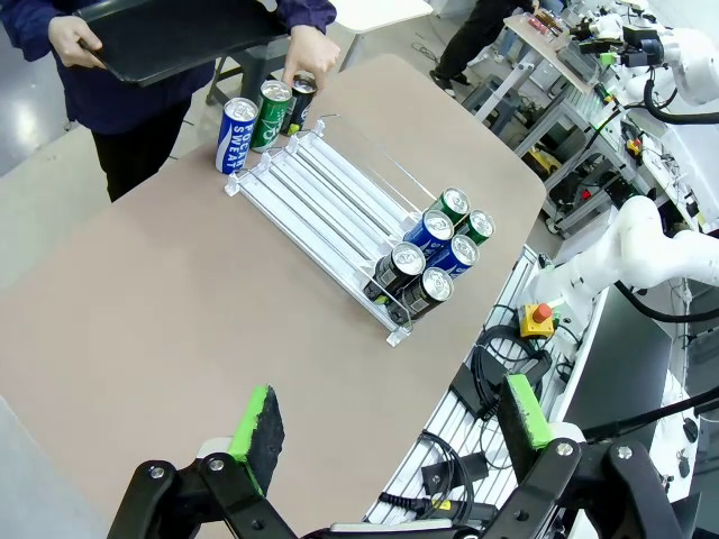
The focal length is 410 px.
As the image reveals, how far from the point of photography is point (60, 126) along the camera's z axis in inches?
57.59

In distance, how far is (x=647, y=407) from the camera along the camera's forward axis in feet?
3.062

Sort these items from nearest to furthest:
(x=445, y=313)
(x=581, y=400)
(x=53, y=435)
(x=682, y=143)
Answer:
1. (x=53, y=435)
2. (x=445, y=313)
3. (x=581, y=400)
4. (x=682, y=143)

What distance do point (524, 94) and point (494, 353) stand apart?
2695mm

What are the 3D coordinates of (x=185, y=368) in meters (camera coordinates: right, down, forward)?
(-0.231, 0.128, 0.502)

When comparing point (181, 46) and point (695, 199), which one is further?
point (695, 199)

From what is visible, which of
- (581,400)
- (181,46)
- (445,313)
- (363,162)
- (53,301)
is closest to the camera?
(53,301)

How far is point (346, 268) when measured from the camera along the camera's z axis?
65.8 cm

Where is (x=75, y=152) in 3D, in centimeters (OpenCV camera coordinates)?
(-126.2, -54.1, 145.1)

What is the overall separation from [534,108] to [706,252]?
8.224 feet

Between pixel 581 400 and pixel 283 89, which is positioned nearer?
pixel 283 89

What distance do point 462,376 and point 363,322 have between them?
31.9 cm

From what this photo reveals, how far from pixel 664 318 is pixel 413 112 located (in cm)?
79.5

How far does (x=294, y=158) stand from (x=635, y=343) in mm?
1095

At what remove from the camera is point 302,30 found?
61.4 centimetres

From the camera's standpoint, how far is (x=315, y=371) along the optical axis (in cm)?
57.3

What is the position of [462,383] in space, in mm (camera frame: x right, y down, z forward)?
(218, 232, 821)

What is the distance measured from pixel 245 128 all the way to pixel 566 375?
946mm

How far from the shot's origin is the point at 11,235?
1192 millimetres

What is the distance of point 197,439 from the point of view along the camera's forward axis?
0.468 meters

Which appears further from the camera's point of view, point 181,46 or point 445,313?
point 445,313

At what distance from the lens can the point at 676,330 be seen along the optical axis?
260.0cm

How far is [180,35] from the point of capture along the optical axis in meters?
0.550
